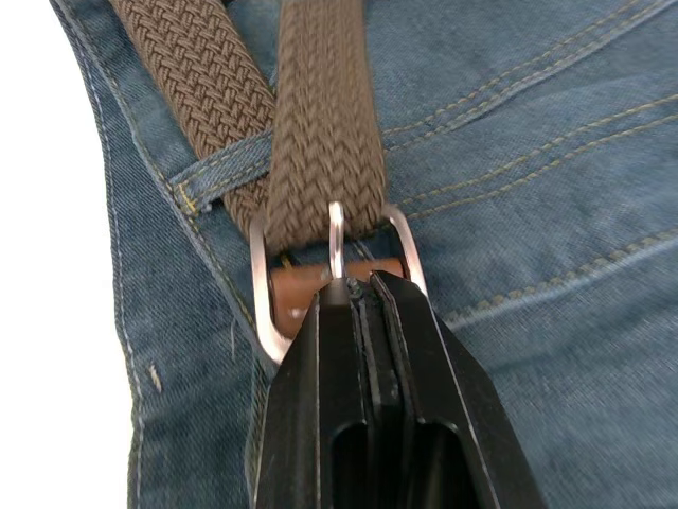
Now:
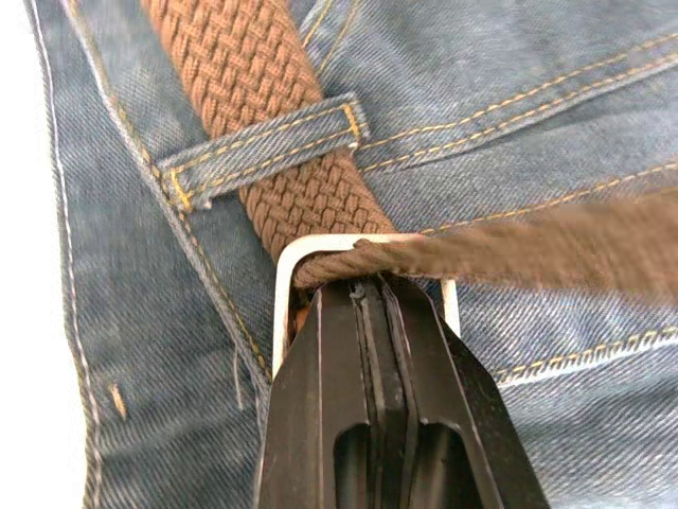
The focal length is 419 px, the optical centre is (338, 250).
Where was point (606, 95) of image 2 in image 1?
[538, 85]
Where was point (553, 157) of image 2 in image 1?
[491, 136]
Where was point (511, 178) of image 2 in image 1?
[457, 157]
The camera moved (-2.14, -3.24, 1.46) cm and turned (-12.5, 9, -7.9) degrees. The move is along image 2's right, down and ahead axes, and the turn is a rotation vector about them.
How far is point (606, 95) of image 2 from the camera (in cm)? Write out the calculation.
Match in image 1: (538, 85)
Lens distortion: small
Without the rotation = (538, 85) rotated by (12.5, -9, 7.9) degrees = (506, 11)
Shift in x = 506 - 606 = -100 px
Pixels from centre = 506 - 338 = 168 px
Depth = (focal length * move right - pixels from centre * move ahead) / shift = (419 * (-2.14) - 168 * 1.46) / (-100) = (-896.66 - 245.28) / (-100) = -1141.94 / (-100) = 11.4 cm
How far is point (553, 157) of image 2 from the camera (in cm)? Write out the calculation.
Match in image 1: (491, 136)
Lens distortion: small
Without the rotation = (491, 136) rotated by (12.5, -9, 7.9) degrees = (450, 58)
Shift in x = 450 - 553 = -103 px
Pixels from centre = 450 - 338 = 112 px
Depth = (focal length * move right - pixels from centre * move ahead) / shift = (419 * (-2.14) - 112 * 1.46) / (-103) = (-896.66 - 163.52) / (-103) = -1060.18 / (-103) = 10.3 cm
